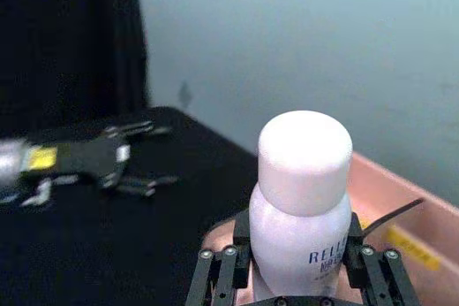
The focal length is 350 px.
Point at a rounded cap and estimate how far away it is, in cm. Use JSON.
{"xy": [304, 146], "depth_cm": 11.3}
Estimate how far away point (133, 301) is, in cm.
36.6
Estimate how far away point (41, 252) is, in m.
0.424
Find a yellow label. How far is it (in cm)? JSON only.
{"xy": [422, 256], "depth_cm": 28.0}
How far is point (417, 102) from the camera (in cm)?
40.9
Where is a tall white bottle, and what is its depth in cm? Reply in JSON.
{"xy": [298, 205], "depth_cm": 11.7}
